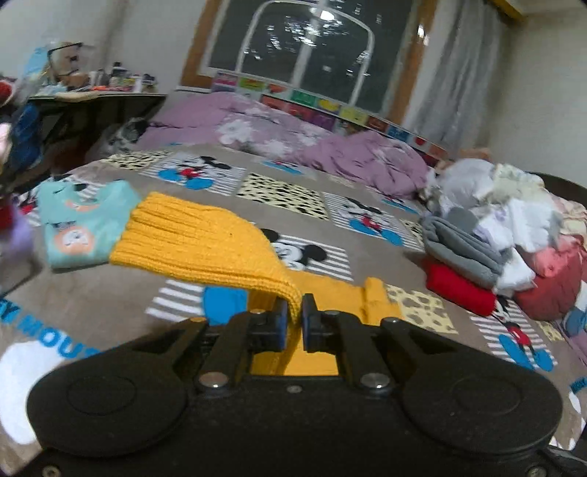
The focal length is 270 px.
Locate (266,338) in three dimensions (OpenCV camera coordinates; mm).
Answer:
(-11, 39, 100)

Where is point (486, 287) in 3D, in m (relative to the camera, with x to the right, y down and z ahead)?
(0.452, 0.120, 0.524)

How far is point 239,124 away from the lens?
1.346 m

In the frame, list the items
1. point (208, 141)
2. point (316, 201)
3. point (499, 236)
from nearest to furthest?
1. point (499, 236)
2. point (316, 201)
3. point (208, 141)

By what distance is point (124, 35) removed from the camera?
1.325 m

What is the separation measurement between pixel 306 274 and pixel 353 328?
14.04 inches

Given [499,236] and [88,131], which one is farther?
[88,131]

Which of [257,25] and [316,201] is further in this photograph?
[257,25]

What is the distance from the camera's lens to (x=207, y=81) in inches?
61.58

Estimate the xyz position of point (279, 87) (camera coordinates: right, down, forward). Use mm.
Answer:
(-106, -959, 1576)

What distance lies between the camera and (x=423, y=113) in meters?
1.661

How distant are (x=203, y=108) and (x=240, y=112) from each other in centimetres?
22.3

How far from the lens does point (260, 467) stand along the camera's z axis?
0.115 feet

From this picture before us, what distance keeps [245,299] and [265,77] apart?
5.388 feet

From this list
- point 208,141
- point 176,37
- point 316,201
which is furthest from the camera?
point 176,37

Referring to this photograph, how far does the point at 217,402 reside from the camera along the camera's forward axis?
0.052m

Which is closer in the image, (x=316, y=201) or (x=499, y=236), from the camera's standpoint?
(x=499, y=236)

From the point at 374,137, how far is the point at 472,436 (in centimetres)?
180.1

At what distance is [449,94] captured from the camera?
5.051 feet

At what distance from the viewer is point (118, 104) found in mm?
1518

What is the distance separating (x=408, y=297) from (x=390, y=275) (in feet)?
0.242

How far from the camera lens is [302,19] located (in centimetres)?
139.0

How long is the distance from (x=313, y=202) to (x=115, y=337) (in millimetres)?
697
